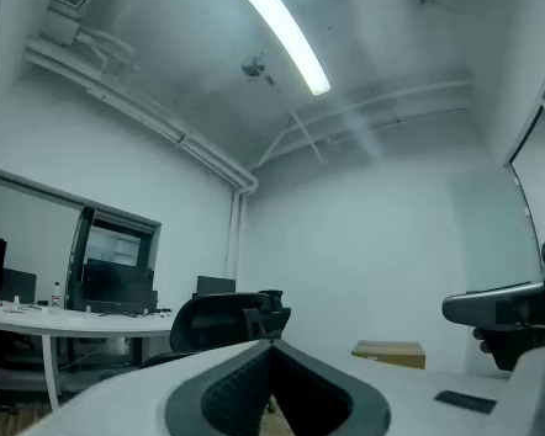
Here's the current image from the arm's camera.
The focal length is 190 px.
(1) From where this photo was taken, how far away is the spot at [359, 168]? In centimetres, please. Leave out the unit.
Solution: 274.5
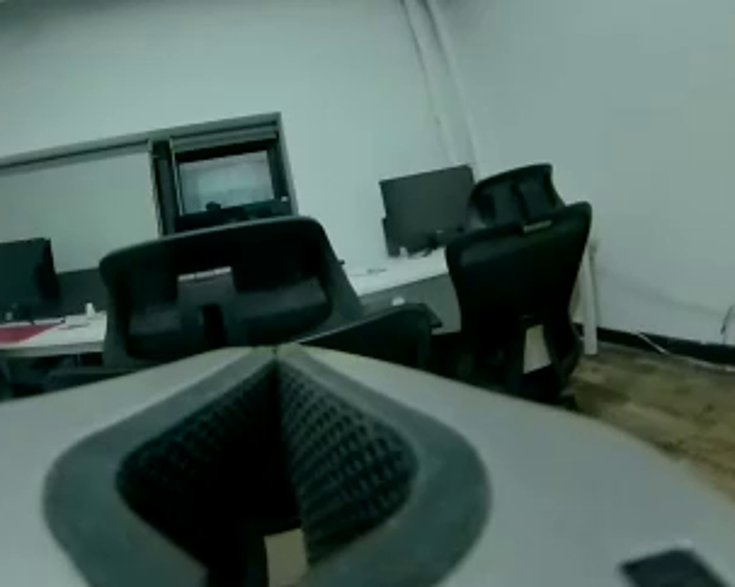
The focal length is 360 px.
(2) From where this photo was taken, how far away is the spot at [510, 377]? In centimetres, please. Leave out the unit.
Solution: 142.6
